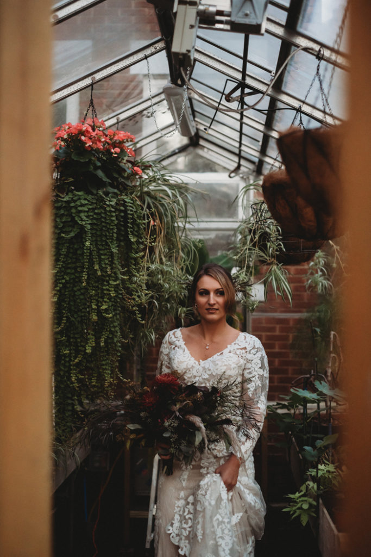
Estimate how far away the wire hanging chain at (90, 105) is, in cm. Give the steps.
Opposite edges: (92, 80), (84, 121)
Real size ≈ 23.9 cm
Size in the image = √((92 - 84)² + (121 - 80)²) = 42 px
Focal length ≈ 510 px
Distance = focal length × real size / size in the image = 510 × 23.9 / 42 = 290.2 cm
